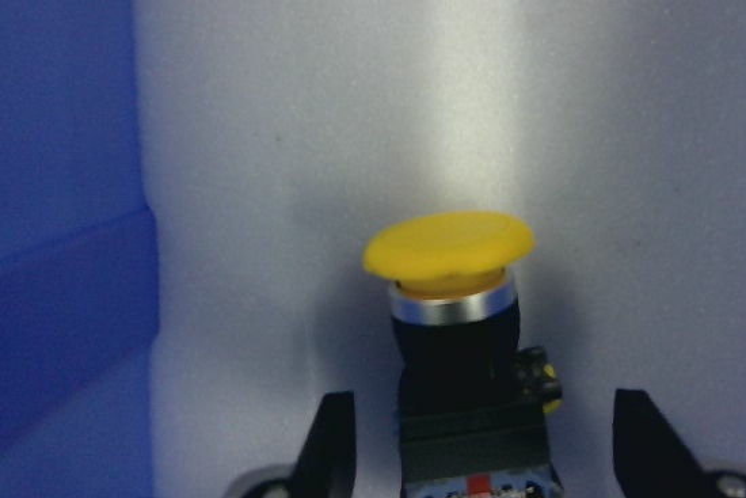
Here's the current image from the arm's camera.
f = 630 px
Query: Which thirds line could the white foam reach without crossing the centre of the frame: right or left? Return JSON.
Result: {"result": "right"}
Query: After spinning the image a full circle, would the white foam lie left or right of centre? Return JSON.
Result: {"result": "right"}
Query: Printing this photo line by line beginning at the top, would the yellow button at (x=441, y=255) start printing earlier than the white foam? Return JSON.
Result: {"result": "no"}
